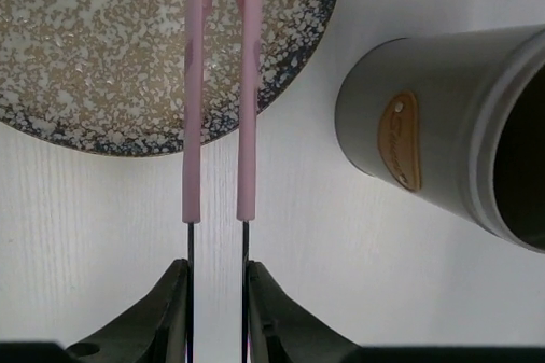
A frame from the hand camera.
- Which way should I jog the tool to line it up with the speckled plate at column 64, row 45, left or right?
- Left, no doubt.
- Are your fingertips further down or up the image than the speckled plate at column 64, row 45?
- In the image, the fingertips appear further down.
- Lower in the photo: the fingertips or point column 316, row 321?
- In the photo, point column 316, row 321 appears lower than the fingertips.
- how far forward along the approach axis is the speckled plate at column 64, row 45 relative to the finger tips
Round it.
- Estimated 0.17 m.
